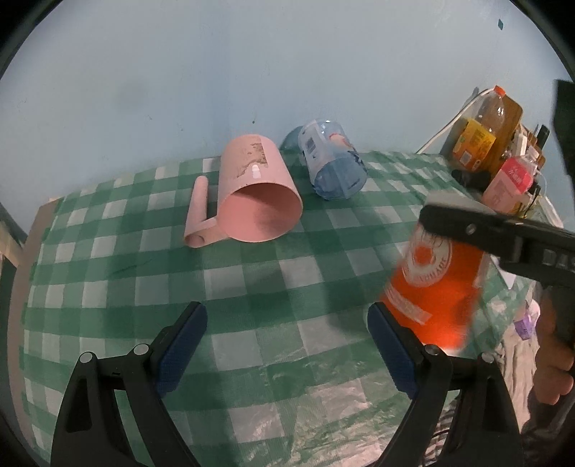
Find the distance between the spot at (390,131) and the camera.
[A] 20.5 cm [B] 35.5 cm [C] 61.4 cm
[B]

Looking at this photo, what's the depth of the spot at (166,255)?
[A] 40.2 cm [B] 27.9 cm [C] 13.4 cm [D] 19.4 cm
[D]

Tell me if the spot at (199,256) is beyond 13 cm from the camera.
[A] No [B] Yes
[B]

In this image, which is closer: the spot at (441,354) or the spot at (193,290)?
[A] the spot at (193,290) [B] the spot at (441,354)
[B]

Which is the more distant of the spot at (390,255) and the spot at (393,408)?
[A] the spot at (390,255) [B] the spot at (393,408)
[A]

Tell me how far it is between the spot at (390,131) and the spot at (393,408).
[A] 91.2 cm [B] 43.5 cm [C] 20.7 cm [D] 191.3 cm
[B]

